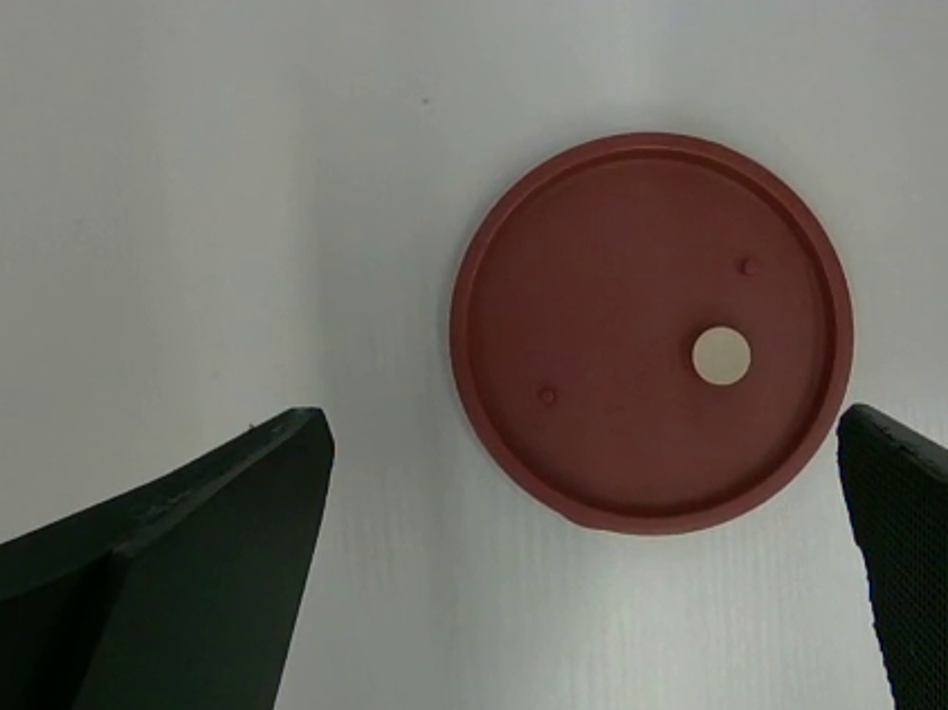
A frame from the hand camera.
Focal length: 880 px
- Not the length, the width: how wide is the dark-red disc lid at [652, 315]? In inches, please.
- 5.7 inches
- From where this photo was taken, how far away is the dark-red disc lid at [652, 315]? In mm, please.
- 324 millimeters
